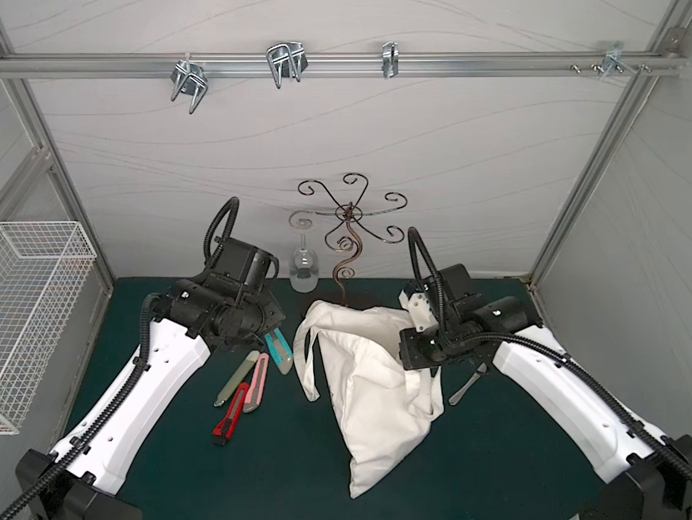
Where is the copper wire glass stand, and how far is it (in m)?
(342, 236), 0.855 m
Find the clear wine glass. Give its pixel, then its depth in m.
(301, 266), 0.970 m
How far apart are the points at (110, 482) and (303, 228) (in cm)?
58.6
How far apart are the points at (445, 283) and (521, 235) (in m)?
0.677
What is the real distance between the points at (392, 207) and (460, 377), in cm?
41.9
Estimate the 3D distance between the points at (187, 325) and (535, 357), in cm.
39.9
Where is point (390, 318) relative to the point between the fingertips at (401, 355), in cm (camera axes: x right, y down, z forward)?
-1.6, -6.8, 1.5
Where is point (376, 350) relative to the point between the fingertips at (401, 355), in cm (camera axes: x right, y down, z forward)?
-5.5, -1.3, -6.0
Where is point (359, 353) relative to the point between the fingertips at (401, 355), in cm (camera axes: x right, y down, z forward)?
-8.4, -0.8, -6.2
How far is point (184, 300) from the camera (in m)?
0.513
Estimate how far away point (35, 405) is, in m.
0.637
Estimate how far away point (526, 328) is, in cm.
54.7
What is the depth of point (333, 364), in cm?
84.2
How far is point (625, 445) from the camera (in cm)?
44.7
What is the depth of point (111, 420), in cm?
44.3
